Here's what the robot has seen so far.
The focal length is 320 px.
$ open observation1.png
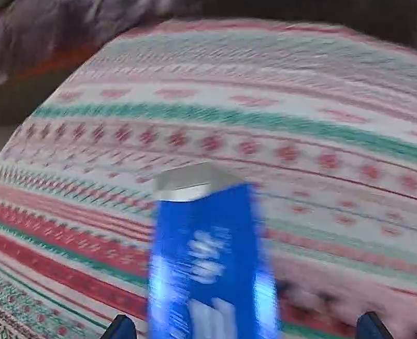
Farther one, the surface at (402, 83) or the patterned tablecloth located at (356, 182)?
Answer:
The surface at (402, 83)
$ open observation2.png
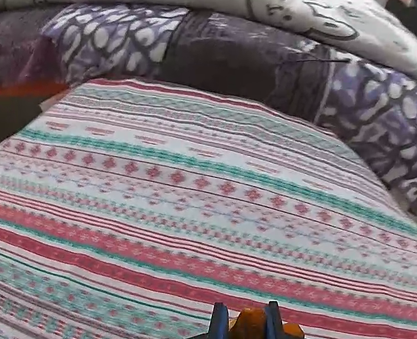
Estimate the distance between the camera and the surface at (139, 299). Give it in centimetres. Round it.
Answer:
26 centimetres
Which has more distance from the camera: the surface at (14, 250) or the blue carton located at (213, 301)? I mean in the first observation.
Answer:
The surface at (14, 250)
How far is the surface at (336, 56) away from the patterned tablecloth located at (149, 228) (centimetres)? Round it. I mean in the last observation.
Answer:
40 centimetres
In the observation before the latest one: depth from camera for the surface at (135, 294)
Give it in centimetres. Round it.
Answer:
19 centimetres
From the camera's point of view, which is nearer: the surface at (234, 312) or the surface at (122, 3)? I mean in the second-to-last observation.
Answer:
The surface at (234, 312)
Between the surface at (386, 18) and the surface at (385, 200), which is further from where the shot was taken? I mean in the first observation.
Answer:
The surface at (386, 18)
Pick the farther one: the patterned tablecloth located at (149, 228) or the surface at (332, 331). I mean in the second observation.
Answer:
The patterned tablecloth located at (149, 228)
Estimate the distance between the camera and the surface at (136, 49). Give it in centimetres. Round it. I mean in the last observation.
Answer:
50 centimetres
